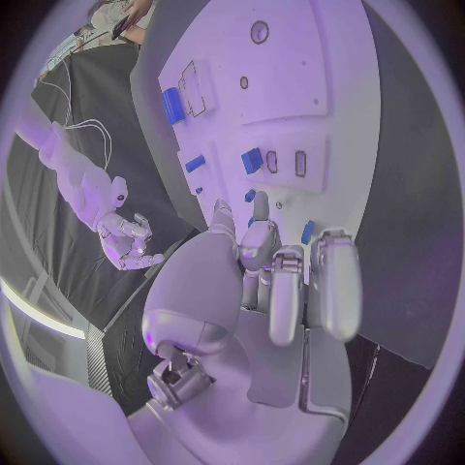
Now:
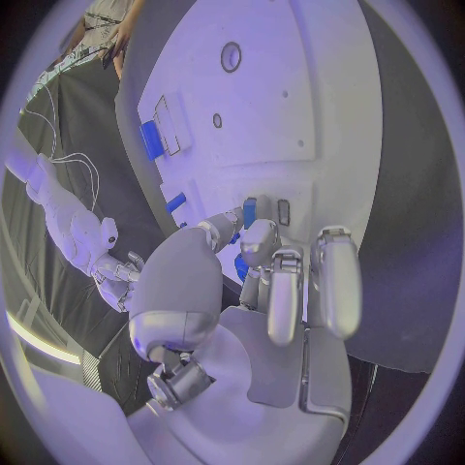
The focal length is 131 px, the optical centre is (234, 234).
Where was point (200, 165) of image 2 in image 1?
[222, 125]
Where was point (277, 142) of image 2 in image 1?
[296, 101]
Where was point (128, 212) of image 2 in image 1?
[139, 187]
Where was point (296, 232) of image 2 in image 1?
[311, 184]
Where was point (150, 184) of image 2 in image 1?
[164, 154]
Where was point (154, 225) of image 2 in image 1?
[164, 201]
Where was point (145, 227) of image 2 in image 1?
[155, 203]
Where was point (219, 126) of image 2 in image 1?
[245, 87]
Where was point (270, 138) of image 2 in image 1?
[291, 97]
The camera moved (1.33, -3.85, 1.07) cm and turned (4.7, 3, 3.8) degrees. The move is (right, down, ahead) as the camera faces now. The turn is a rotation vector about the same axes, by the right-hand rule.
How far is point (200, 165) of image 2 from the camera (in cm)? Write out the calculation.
In image 1: (222, 125)
Lens distortion: too large to triangulate
Depth by eye ≈ 17.6 cm
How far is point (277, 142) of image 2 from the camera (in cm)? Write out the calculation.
In image 1: (296, 101)
Lens distortion: too large to triangulate
Depth by eye ≈ 9.2 cm
